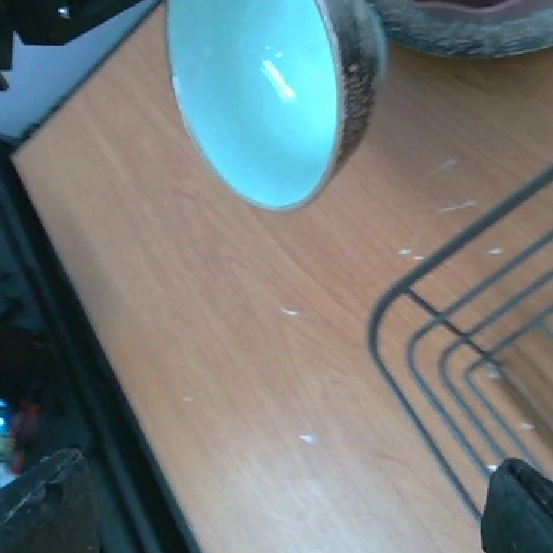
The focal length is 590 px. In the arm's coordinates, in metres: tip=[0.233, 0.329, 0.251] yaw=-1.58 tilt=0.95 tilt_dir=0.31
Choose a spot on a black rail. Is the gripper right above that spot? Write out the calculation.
Black rail: at (90, 354)
Spot straight below the gripper: (488, 506)
Error right in the image ≈ -0.282 m
Error up in the image ≈ 0.114 m
Image right, in the arm's axes = (cos(yaw), sin(yaw)) = (cos(-1.58), sin(-1.58)) = (-0.009, -1.000)
Image up, in the arm's axes = (-sin(yaw), cos(yaw)) = (1.000, -0.009)
Move = error right * image right + error up * image up = -0.282 * (-0.009, -1.000) + 0.114 * (1.000, -0.009) = (0.117, 0.281) m
Target = tip + move = (0.233, 0.329) + (0.117, 0.281) = (0.350, 0.610) m
Length of the move = sqrt(0.117^2 + 0.281^2) = 0.304 m
Lined up (within 0.02 m)? 0.304 >= 0.02, so no
